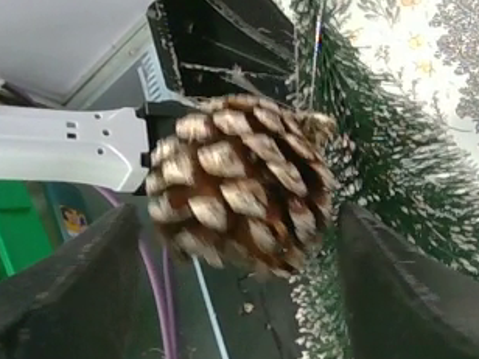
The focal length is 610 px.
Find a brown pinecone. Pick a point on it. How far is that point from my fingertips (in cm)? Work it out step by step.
Where the fingertips would meet: pixel (233, 219), depth ≈ 14.9 cm
Brown pinecone: pixel (240, 184), depth ≈ 14.1 cm
Ahead = object depth − fingertip depth = 14.1 − 14.9 = -0.8 cm
Right of the fingertips ≈ 0.2 cm
Down from the fingertips ≈ -0.9 cm
Distance = √(ahead² + right² + down²) = √((-0.8)² + 0.2² + (-0.9)²) = 1.2 cm
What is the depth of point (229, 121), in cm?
14.7
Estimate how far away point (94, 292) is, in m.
0.106
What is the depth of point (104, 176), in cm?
51.8
